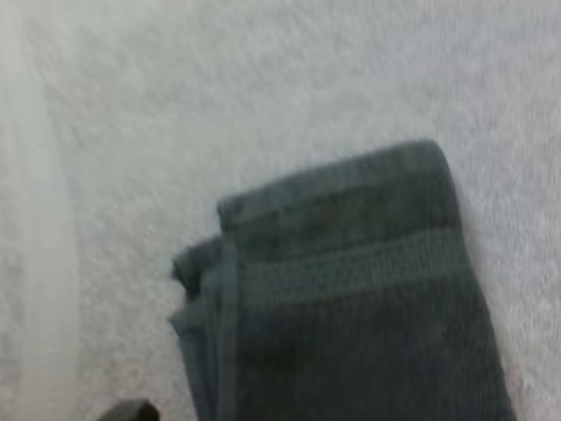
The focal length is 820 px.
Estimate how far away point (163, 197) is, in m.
0.456
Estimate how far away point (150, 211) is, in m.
0.455
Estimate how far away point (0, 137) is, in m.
0.489
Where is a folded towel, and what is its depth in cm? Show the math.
Position in the image: (353, 335)
Endpoints: (189, 377), (483, 297)
Size in pixels = sqrt((483 - 189)^2 + (377 - 297)^2) = 305 px
Physical size: about 15.2 cm
Depth = focal length * physical size / size in pixels = 820 * 15.2 / 305 = 40.9 cm
